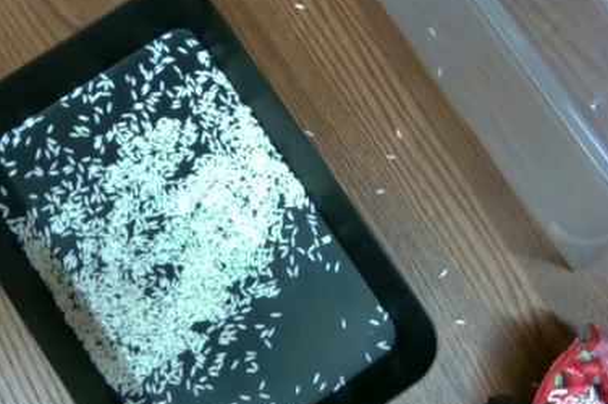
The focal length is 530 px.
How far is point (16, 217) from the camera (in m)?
0.327
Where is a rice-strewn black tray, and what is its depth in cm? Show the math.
Pixel: (330, 348)
Opposite edges: (41, 344), (319, 159)
Size in the image = √((319 − 41)² + (344 − 159)²) = 334 px
Physical size ≈ 19.7 cm
Distance = focal length × physical size ÷ size in the image = 530 × 19.7 ÷ 334 = 31.3 cm
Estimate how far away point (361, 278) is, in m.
0.327
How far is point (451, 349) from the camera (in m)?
0.328
